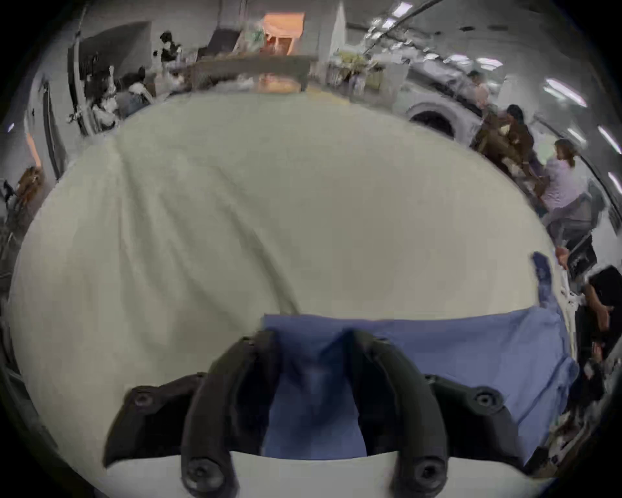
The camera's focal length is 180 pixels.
<question>In this picture, how far from the camera is the surface at (282, 165)? Answer in inches.</question>
<answer>7.4 inches</answer>
<question>Checking: how far is the surface at (337, 253) from my camera right now? Answer in inches.</question>
<answer>5.3 inches</answer>
<question>does the surface at (355, 312) sit closer to the lens than the surface at (261, 181) does
(Y/N)</question>
<answer>Y</answer>
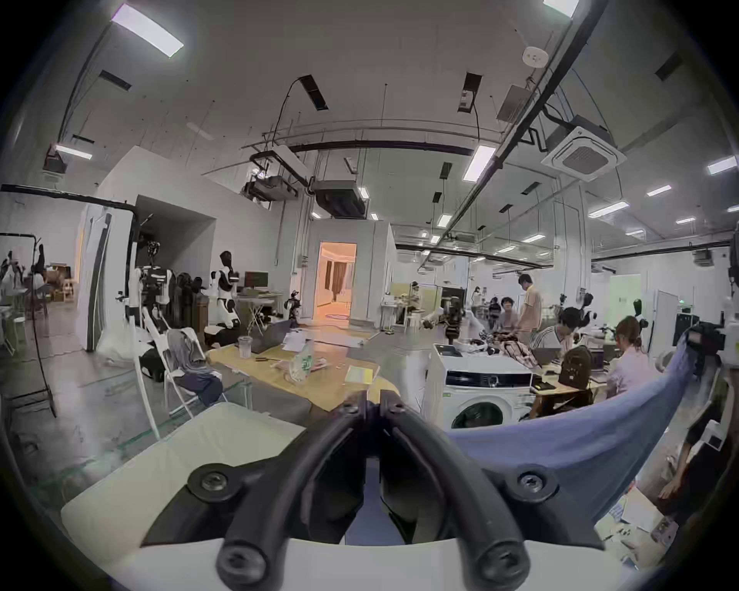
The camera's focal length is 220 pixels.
<question>In this picture, how far from the camera is the surface at (331, 334)? Answer in inches.</question>
<answer>192.6 inches</answer>
<question>Checking: how far is the surface at (330, 339) from my camera right now? Answer in inches.</question>
<answer>175.4 inches</answer>
<question>does the surface at (340, 113) sit closer to the lens than the surface at (432, 399) does
(Y/N)</question>
<answer>N</answer>
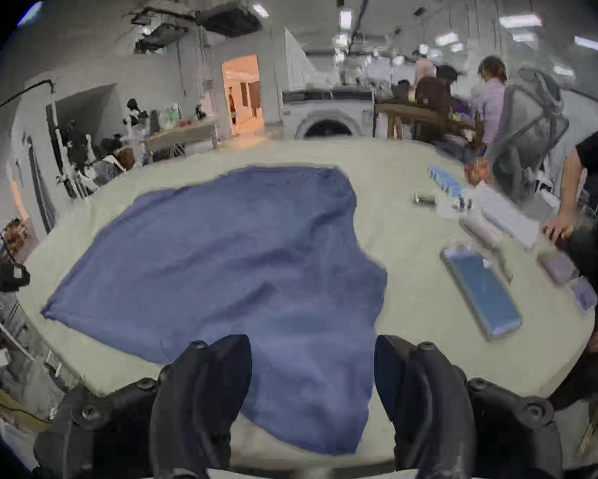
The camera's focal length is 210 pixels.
<question>In this picture, how far from the camera is the surface at (397, 95)? Answer in inches.</question>
<answer>46.1 inches</answer>
<question>Checking: how far is the surface at (275, 159) from my camera right now? Answer in inches.</question>
<answer>27.5 inches</answer>
<question>does the surface at (333, 222) sit closer to the lens than the surface at (368, 263) does
(Y/N)</question>
<answer>N</answer>
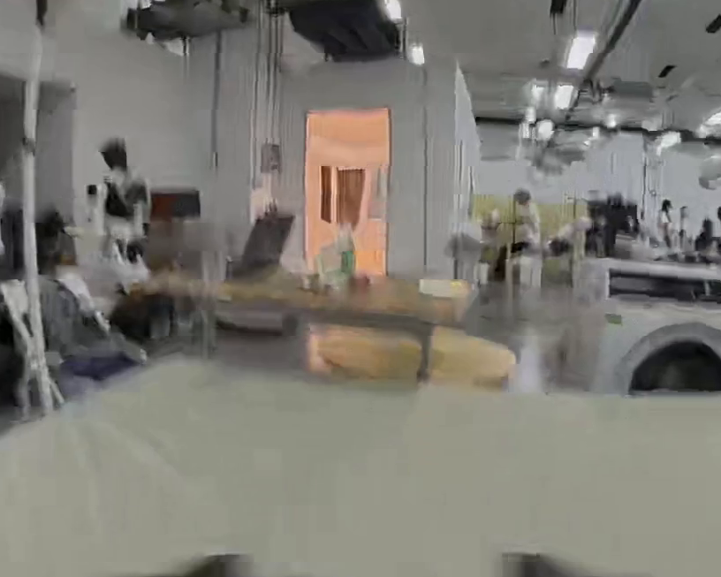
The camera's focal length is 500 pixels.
<question>In this picture, how far from the camera is the surface at (3, 100)? Answer in inches.</question>
<answer>156.2 inches</answer>
<question>Checking: how far is the surface at (104, 549) from my camera right now? Answer in inches.</question>
<answer>18.2 inches</answer>
<question>does the surface at (180, 64) sit closer to the lens than the surface at (422, 404) does
(Y/N)</question>
<answer>N</answer>
